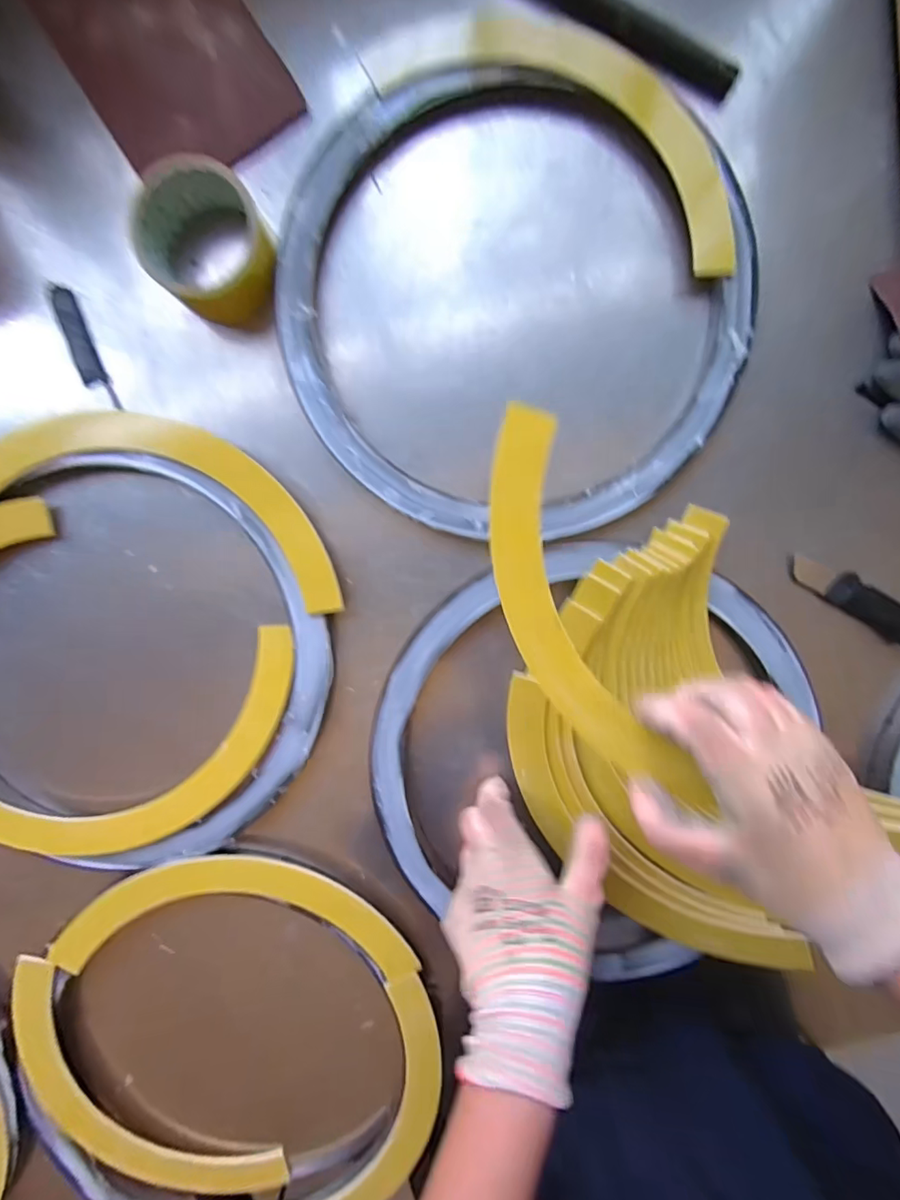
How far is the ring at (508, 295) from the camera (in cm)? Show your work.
Edge pixels: (274, 301), (758, 301)
Physical size ≈ 34.8 cm
Size in pixels = 758 - 274 = 484 px
Focal length ≈ 530 px
Depth = focal length × physical size / size in pixels = 530 × 34.8 / 484 = 38.1 cm
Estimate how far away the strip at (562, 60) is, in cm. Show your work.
Edge pixels: (372, 45), (736, 268)
Physical size ≈ 29.6 cm
Size in pixels = √((736 - 372)² + (268 - 45)²) = 427 px
Depth = focal length × physical size / size in pixels = 530 × 29.6 / 427 = 36.7 cm
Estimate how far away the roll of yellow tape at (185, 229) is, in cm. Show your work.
Edge pixels: (205, 156), (205, 320)
Physical size ≈ 11.6 cm
Size in pixels = 320 - 156 = 164 px
Depth = focal length × physical size / size in pixels = 530 × 11.6 / 164 = 37.5 cm
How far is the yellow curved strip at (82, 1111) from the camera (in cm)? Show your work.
Edge pixels: (13, 969), (281, 1187)
Physical size ≈ 27.9 cm
Size in pixels = √((281 - 13)² + (1187 - 969)²) = 345 px
Depth = focal length × physical size / size in pixels = 530 × 27.9 / 345 = 42.9 cm
